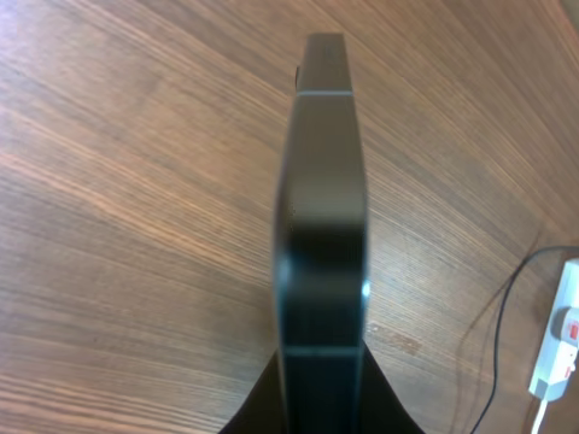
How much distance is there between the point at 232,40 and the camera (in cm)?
27.4

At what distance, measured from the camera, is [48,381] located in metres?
0.287

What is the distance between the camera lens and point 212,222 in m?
0.301

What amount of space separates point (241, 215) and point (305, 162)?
10.25 inches

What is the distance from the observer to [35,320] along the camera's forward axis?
27.4cm

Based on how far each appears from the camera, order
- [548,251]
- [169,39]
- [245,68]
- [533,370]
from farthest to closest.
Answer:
[533,370] → [548,251] → [245,68] → [169,39]

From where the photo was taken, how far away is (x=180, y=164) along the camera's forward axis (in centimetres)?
28.3

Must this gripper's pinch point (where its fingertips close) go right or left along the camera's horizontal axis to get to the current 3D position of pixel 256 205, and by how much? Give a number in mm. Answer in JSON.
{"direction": "left", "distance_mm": 33}

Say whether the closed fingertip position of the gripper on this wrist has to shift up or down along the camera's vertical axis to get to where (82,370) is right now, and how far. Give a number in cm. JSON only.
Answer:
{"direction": "down", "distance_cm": 7.7}

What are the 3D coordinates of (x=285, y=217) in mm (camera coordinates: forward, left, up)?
(46, 0, 0)

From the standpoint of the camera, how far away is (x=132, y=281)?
0.954 ft

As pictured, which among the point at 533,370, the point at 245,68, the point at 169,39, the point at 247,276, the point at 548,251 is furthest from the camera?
the point at 533,370

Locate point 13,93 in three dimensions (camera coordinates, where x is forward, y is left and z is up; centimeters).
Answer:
(24.0, 15.9, 7.2)

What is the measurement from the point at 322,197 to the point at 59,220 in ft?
0.872

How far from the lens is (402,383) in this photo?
424 millimetres

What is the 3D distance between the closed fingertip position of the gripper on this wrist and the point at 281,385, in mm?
31

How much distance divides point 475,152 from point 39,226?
0.373m

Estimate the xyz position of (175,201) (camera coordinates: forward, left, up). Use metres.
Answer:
(0.288, 0.080, 0.011)

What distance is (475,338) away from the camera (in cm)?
45.4

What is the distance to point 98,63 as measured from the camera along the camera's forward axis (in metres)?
0.251

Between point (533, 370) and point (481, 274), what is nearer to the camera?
point (481, 274)

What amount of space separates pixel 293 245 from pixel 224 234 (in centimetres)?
26.8

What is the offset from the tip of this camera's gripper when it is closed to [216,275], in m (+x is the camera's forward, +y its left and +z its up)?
(0.218, 0.064, -0.012)

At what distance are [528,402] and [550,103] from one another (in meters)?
0.426

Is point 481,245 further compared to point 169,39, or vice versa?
point 481,245

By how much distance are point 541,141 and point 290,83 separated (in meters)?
0.303
